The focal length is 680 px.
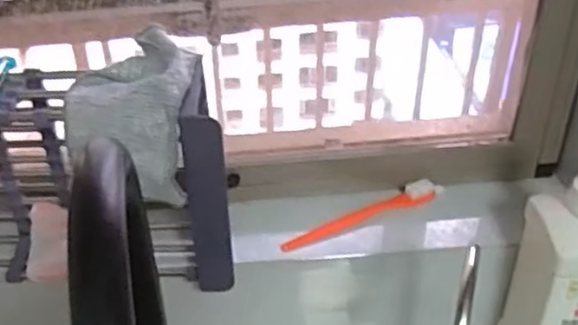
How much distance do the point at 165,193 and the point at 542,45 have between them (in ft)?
1.174

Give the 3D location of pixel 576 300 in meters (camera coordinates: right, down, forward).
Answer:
(0.240, 0.115, 0.595)

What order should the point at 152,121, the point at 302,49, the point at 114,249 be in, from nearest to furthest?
the point at 114,249 < the point at 152,121 < the point at 302,49

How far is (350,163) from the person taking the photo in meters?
0.688

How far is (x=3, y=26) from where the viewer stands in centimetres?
83.1

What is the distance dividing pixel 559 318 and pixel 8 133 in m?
0.506

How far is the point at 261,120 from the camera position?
903mm

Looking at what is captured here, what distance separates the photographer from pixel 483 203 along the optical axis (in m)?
0.711

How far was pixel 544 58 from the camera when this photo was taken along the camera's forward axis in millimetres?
626

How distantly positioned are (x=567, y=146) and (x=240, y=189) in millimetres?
327

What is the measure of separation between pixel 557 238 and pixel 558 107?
15.8 centimetres

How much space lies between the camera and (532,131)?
686 mm

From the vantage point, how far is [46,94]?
531mm

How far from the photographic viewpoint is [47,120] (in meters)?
0.502

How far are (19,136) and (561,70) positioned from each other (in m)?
0.496

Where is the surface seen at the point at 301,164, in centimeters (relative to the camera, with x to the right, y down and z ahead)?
(1.1, 0.1, 67.9)

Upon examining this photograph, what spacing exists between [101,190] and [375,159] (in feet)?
1.357

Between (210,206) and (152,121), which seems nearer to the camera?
(152,121)

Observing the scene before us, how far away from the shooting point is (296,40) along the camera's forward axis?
0.871m

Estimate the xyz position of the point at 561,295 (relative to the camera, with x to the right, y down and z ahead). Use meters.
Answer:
(0.226, 0.111, 0.592)

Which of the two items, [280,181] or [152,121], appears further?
[280,181]

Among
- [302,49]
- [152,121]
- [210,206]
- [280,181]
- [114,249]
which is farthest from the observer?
[302,49]

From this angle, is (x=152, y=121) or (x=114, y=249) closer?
(x=114, y=249)
